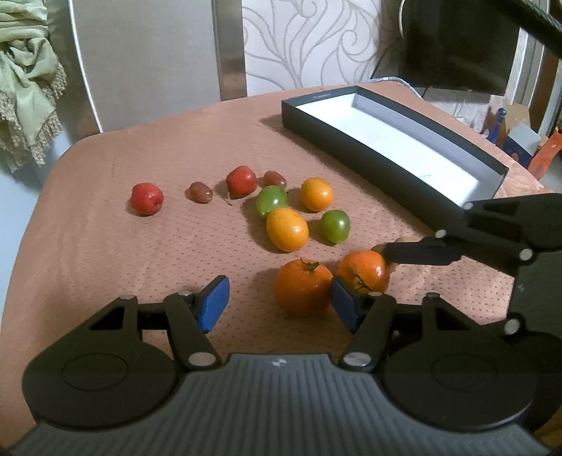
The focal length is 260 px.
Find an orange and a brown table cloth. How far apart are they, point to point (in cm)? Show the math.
Orange: pixel (287, 230), depth: about 20.6 cm
Brown table cloth: pixel (86, 252), depth: about 21.4 cm
Offset across the image: about 20.5 cm
Depth offset = 21.4 - 20.6 = 0.8 cm
Distance = sqrt(offset across the image^2 + depth offset^2) = sqrt(20.5^2 + 0.8^2) = 20.5 cm
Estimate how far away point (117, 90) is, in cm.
40.5
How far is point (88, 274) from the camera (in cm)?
19.6
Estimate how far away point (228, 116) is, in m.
0.41
